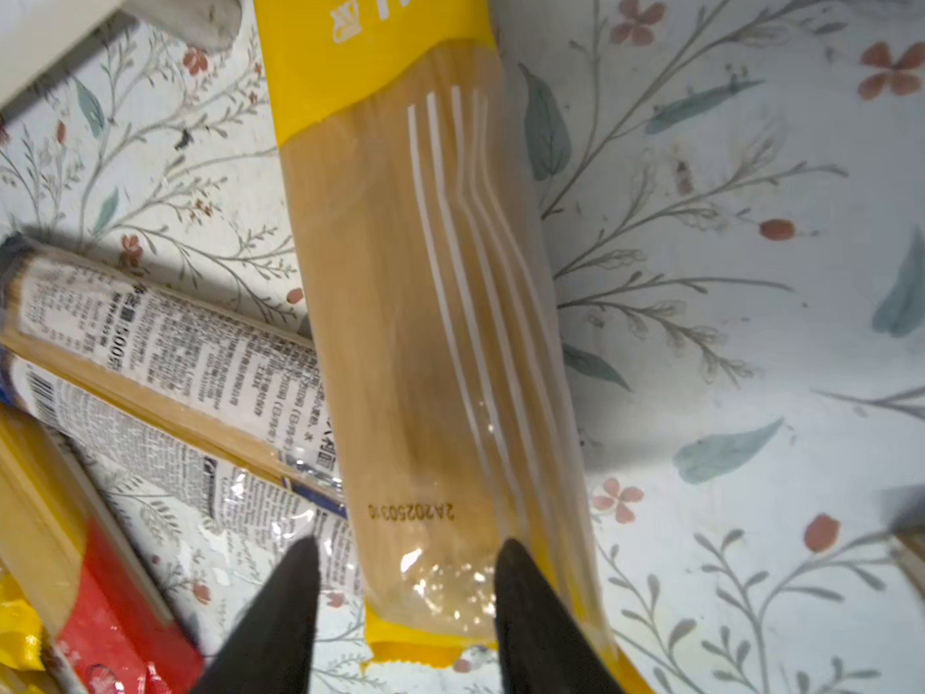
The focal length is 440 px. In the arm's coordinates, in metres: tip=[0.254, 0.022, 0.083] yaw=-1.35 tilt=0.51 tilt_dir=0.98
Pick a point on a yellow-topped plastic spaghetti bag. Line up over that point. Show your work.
Yellow-topped plastic spaghetti bag: pixel (428, 285)
Spot straight below the gripper: (423, 529)
Error right in the image: about -0.001 m
Error up in the image: about 0.056 m
Image right, in the arm's axes = (cos(yaw), sin(yaw)) = (cos(-1.35), sin(-1.35)) = (0.219, -0.976)
Image up, in the arm's axes = (-sin(yaw), cos(yaw)) = (0.976, 0.219)
Move = error right * image right + error up * image up = -0.001 * (0.219, -0.976) + 0.056 * (0.976, 0.219) = (0.054, 0.013) m
Goal = tip + move = (0.254, 0.022) + (0.054, 0.013) = (0.308, 0.035) m
Distance to move = sqrt(0.054^2 + 0.013^2) = 0.056 m
Already lined up (within 0.02 m)? 0.056 >= 0.02, so no
